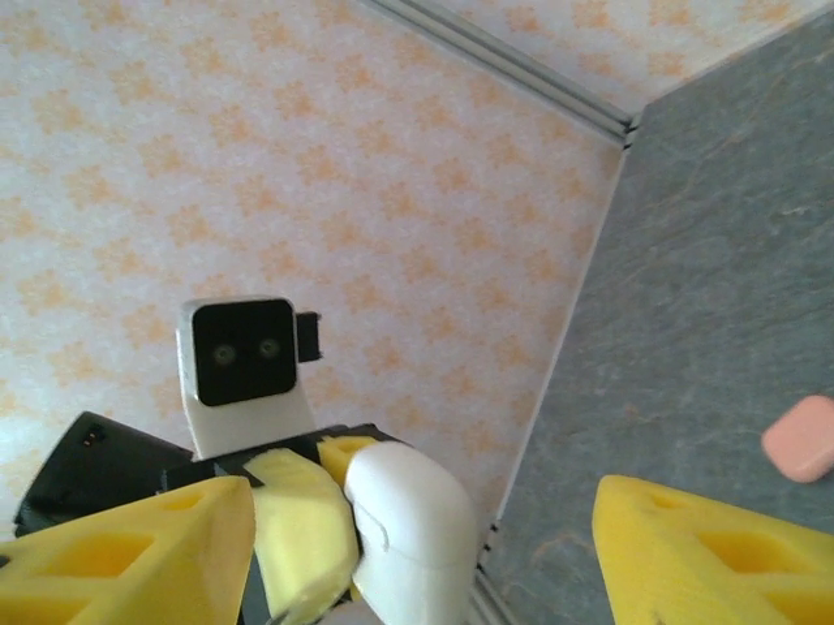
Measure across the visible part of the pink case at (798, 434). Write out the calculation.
True size ≈ 5.4 cm
Endpoints: (798, 402), (798, 481)
Size in the image = 481 − 402 = 79 px
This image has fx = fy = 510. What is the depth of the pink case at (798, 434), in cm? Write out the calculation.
Distance = focal length × true size / size in the image = 510 × 5.4 / 79 = 34.9 cm
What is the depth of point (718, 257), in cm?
50.8
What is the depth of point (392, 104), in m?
0.733
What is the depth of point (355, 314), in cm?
72.8
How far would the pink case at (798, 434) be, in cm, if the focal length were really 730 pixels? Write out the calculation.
Distance = focal length × true size / size in the image = 730 × 5.4 / 79 = 49.9 cm
